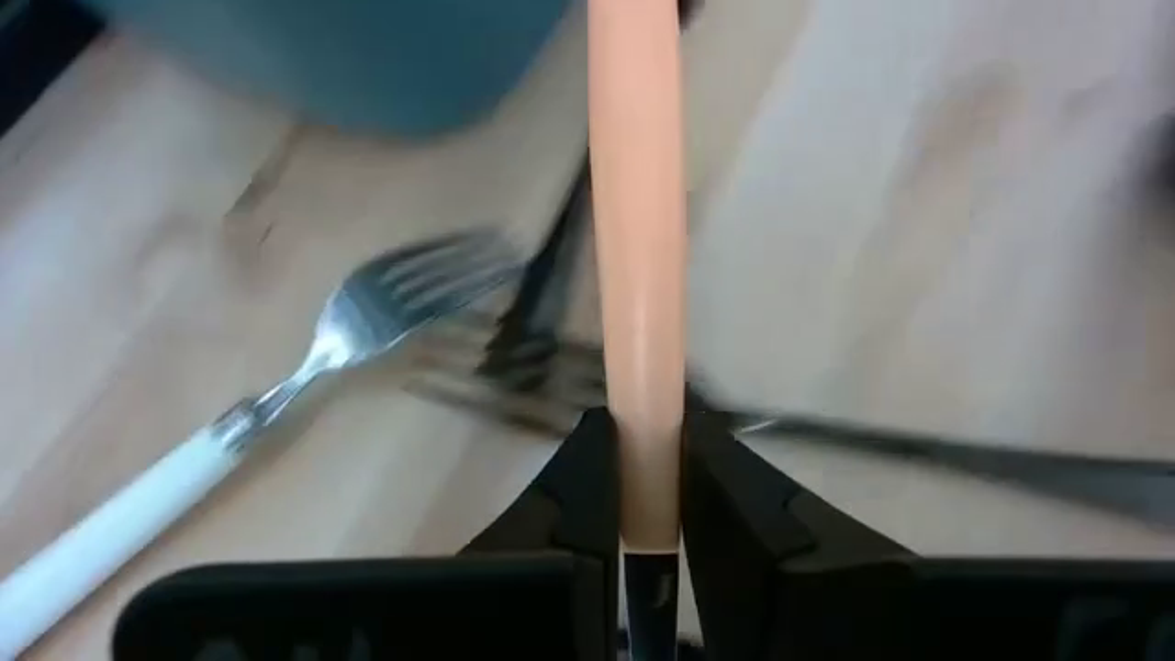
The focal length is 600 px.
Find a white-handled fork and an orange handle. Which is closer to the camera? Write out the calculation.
White-handled fork: pixel (166, 494), depth ≈ 13.8 cm
Orange handle: pixel (636, 481), depth ≈ 9.7 cm
Compare the depths: 9.7 < 13.8
Closer to the camera: orange handle
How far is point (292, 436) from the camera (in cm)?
14.9
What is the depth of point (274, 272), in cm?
16.7
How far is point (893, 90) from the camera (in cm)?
16.8
